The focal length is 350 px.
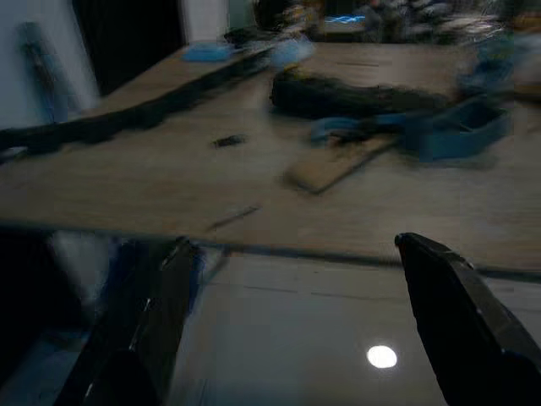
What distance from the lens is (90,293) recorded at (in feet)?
3.37

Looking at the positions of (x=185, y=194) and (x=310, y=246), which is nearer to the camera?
(x=310, y=246)

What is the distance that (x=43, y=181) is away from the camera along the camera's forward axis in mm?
322

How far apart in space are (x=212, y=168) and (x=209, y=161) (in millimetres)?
15

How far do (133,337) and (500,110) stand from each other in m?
0.40

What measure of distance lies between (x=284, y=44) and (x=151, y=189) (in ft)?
1.52

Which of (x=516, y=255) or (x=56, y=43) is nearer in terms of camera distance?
(x=516, y=255)

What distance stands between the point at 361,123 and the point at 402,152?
6.3 cm

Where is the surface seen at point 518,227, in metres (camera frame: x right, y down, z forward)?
(0.169, 0.018, 0.242)

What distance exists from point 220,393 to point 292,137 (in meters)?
0.75

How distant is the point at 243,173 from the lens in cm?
31.4

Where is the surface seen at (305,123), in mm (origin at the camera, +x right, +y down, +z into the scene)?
(35, -88, 395)

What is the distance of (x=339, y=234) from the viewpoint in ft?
0.78

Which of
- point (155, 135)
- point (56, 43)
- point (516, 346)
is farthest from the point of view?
point (56, 43)

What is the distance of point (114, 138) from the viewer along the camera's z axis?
1.284 ft

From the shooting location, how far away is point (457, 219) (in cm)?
24.9

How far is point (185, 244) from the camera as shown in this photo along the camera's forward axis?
0.329 feet

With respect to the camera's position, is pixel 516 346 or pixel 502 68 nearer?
pixel 516 346

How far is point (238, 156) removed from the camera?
1.122 feet

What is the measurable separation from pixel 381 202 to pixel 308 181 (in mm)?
60

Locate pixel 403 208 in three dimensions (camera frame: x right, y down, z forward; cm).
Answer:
(9.6, 0.5, 26.0)

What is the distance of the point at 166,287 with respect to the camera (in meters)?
0.08

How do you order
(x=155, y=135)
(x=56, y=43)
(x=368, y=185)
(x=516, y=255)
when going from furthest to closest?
(x=56, y=43) > (x=155, y=135) > (x=368, y=185) > (x=516, y=255)
